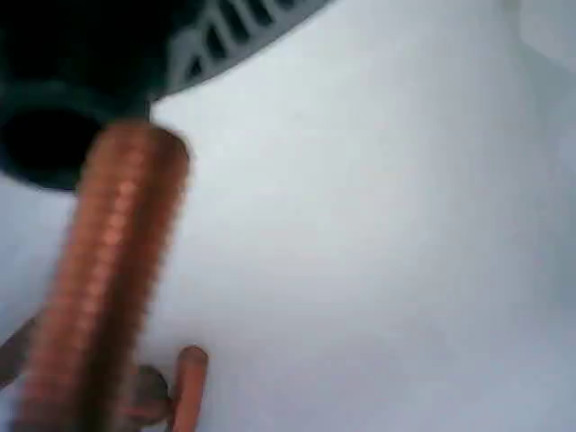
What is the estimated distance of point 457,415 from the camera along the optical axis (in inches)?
7.53

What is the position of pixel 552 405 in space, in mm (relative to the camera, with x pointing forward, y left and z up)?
(187, -124, -90)

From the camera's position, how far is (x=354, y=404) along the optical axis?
7.86 inches

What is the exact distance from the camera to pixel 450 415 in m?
0.191

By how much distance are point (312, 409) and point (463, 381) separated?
0.244 ft

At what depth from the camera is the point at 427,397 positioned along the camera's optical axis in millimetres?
197

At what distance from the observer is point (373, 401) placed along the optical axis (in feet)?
0.653

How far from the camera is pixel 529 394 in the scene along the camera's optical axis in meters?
0.191

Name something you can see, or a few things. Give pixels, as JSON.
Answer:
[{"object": "threaded bolt", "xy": [100, 288]}]

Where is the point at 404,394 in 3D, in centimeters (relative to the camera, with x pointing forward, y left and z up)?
(19.9, -5.9, -9.0)

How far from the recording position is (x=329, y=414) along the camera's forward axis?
0.199 m

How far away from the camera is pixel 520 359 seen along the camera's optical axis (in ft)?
0.653
